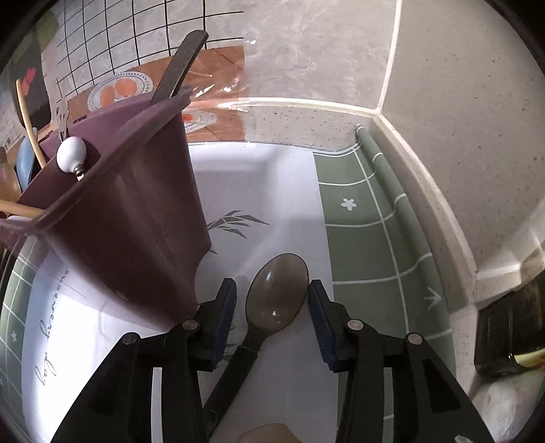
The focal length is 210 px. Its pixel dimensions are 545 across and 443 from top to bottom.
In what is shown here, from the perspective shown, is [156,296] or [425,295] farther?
[425,295]

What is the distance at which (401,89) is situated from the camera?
0.135 m

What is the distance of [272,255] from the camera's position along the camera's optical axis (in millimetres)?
142

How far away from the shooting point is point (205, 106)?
0.607 ft

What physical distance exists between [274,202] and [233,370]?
0.128 meters

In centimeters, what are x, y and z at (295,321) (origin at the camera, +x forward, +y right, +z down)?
(11.6, 1.4, 5.3)

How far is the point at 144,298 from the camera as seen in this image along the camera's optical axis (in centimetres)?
6.8

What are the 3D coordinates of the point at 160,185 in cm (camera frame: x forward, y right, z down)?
(6.9, -4.2, -1.7)

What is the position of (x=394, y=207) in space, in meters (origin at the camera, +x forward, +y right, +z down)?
(0.140, 0.093, -0.019)

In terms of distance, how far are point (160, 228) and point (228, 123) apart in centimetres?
17.3

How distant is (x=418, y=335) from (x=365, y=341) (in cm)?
2.6

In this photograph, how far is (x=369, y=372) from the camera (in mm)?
51

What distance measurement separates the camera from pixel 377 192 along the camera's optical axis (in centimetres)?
16.5

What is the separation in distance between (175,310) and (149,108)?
0.304 ft

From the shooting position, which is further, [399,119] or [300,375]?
[399,119]

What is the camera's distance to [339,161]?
210 millimetres

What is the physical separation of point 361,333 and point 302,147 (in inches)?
8.07

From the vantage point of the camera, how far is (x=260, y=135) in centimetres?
21.4

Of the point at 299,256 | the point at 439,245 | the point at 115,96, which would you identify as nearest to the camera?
the point at 439,245

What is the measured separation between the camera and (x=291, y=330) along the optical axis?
113 mm

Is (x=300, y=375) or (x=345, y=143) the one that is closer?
(x=300, y=375)

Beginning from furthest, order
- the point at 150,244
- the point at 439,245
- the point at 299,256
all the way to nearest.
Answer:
the point at 299,256 > the point at 439,245 > the point at 150,244

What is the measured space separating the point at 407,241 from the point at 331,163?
120 mm
